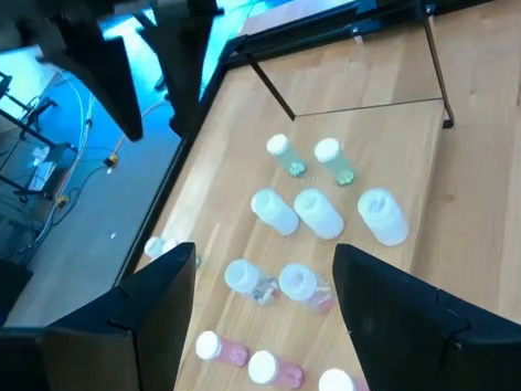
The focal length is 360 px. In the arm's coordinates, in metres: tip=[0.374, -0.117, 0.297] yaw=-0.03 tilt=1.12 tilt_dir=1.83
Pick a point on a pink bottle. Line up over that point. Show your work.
Pink bottle: pixel (215, 348)
Where the gripper would land: below the picture
Error right in the picture ≈ -0.155 m
Error up in the picture ≈ 0.056 m
Picture right, in the arm's axes = (cos(yaw), sin(yaw)) = (cos(-0.03), sin(-0.03)) = (1.000, -0.030)
Picture up, in the arm's axes = (-sin(yaw), cos(yaw)) = (0.030, 1.000)
Move = error right × picture right + error up × picture up = -0.155 × (1.000, -0.030) + 0.056 × (0.030, 1.000) = (-0.153, 0.061) m
New position = tip + move = (0.374, -0.117) + (-0.153, 0.061) = (0.221, -0.056) m
Distance to move = √((-0.153)² + 0.061²) = 0.165 m
Already lined up (within 0.02 m)? 0.165 ≥ 0.02, so no
